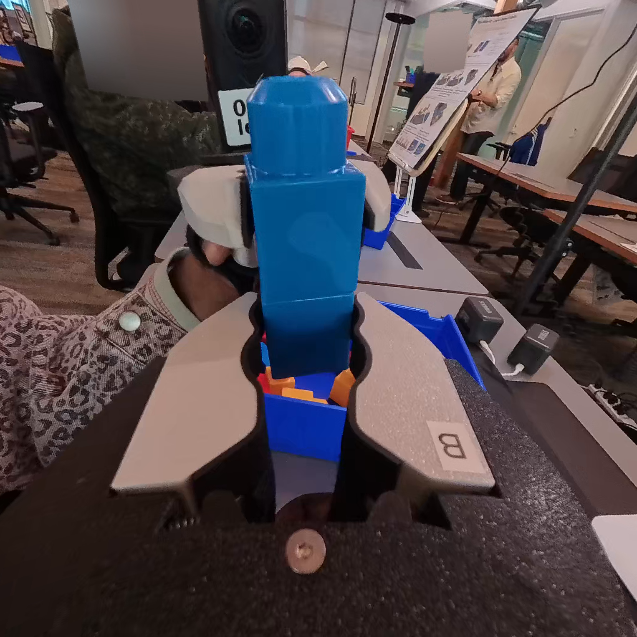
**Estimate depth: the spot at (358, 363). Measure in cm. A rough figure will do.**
10 centimeters

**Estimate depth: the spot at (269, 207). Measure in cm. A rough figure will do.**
9 centimeters

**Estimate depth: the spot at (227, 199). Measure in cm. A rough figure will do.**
10 centimeters

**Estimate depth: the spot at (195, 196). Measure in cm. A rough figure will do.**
11 centimeters

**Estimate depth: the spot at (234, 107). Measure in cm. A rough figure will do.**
20 centimeters

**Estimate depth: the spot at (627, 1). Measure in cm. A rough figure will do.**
408 centimeters

